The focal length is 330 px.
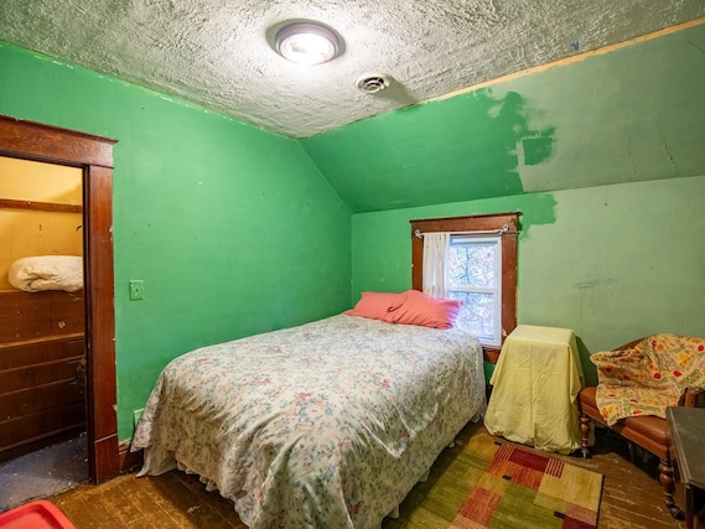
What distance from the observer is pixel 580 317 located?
254 centimetres

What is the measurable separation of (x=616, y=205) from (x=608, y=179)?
20 centimetres

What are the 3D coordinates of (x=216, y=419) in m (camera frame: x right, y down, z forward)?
(-0.66, 0.75, 1.59)

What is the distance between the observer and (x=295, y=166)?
310 cm

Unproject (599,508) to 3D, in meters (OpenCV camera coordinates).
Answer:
(1.28, 1.27, 1.70)

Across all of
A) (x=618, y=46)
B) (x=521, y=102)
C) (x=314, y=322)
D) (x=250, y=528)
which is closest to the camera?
(x=250, y=528)

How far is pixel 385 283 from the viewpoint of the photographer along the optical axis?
3550 mm

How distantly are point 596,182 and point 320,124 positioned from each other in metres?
2.17

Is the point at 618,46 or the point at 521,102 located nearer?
the point at 618,46

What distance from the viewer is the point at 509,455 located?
2195mm

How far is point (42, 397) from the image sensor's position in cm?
237

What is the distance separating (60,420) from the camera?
2.44 meters

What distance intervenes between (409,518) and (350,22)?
241 centimetres

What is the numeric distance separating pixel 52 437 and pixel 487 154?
153 inches

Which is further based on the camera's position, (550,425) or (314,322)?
(314,322)

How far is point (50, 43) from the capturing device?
1.67 m

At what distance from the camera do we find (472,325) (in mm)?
3072

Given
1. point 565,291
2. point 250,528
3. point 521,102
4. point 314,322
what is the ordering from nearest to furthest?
1. point 250,528
2. point 521,102
3. point 565,291
4. point 314,322

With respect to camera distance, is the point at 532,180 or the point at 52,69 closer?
the point at 52,69

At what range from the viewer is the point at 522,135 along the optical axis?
2.33m

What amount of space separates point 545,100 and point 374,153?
4.33ft

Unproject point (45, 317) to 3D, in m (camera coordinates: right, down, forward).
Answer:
(-2.25, 0.39, 2.41)

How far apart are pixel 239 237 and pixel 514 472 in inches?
98.3
